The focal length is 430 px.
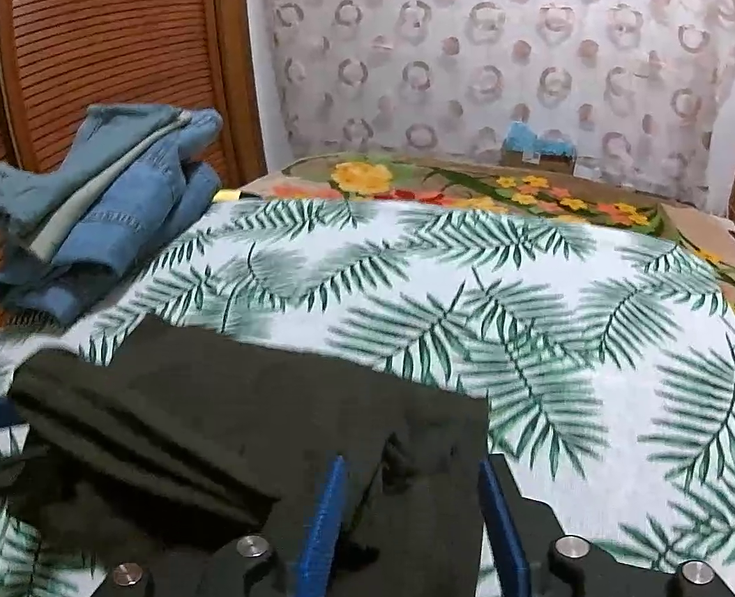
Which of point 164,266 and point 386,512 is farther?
point 164,266

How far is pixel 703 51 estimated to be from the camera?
1228 mm

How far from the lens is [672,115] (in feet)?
4.79

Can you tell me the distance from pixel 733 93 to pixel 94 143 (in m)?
2.24

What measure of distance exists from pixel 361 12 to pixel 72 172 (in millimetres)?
1937

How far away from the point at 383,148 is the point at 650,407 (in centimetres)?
211.9

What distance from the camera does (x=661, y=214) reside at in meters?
1.06

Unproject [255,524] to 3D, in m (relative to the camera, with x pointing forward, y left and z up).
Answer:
(0.132, 0.041, -0.076)

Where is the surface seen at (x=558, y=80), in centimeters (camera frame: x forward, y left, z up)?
(164.6, -81.8, 101.7)

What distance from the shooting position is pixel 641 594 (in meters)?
0.05

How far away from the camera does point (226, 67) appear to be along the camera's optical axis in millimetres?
1206

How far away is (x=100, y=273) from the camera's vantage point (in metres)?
0.34

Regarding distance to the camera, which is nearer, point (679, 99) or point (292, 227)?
point (292, 227)

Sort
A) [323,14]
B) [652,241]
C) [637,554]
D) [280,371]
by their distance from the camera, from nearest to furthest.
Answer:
[637,554], [280,371], [652,241], [323,14]

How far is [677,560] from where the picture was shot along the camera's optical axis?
0.401ft

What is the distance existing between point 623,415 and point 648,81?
1.96 m

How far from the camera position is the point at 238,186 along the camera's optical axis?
4.739ft

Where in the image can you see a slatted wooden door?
(88, 21)
